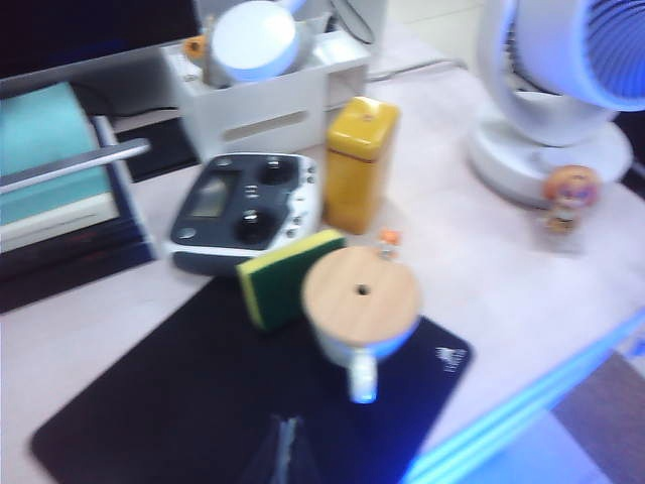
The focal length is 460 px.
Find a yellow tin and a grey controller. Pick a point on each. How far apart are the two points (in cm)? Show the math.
Yellow tin: at (360, 162), depth ≈ 47.2 cm
Grey controller: at (247, 207), depth ≈ 50.2 cm
Offset across the image ≈ 13.0 cm
Depth offset = 50.2 − 47.2 = 3.0 cm
Distance = √(offset across the image² + depth offset²) = √(13.0² + 3.0²) = 13.3 cm
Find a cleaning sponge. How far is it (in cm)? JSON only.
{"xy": [287, 277], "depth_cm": 43.8}
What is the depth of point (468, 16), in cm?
285.8
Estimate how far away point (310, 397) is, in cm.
42.1
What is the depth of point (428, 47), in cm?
86.6
